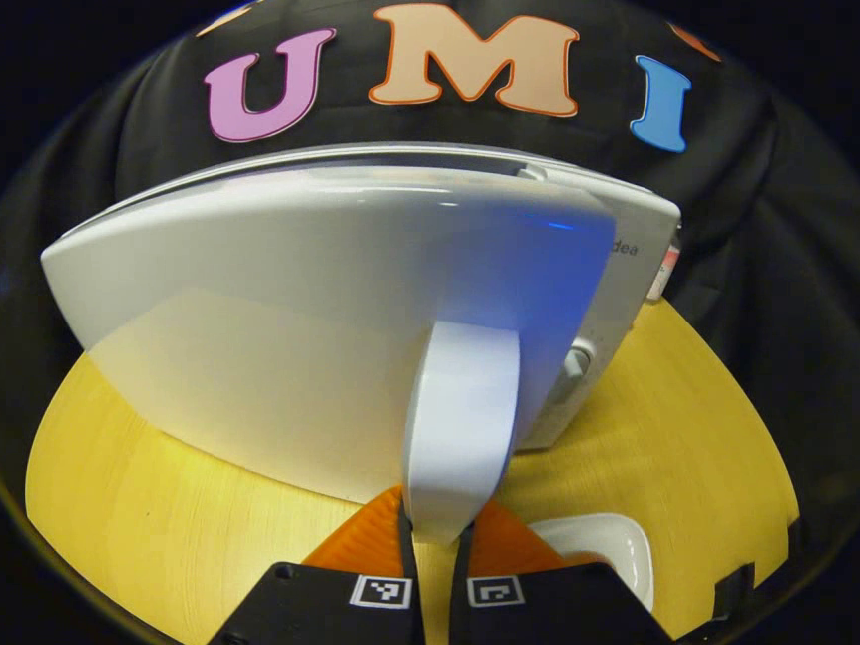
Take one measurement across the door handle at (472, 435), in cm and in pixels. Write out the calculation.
Actual size ≈ 2.7 cm
Edges: (406, 426), (511, 441)
Size in the image = √((511 − 406)² + (441 − 426)²) = 106 px
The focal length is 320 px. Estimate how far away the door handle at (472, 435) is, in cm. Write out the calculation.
Depth = focal length × actual size / size in the image = 320 × 2.7 / 106 = 8.2 cm
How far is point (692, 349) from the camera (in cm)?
39.0
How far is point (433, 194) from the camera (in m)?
0.068
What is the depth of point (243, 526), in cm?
18.7
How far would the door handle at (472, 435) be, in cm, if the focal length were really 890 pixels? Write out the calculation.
Depth = focal length × actual size / size in the image = 890 × 2.7 / 106 = 22.7 cm
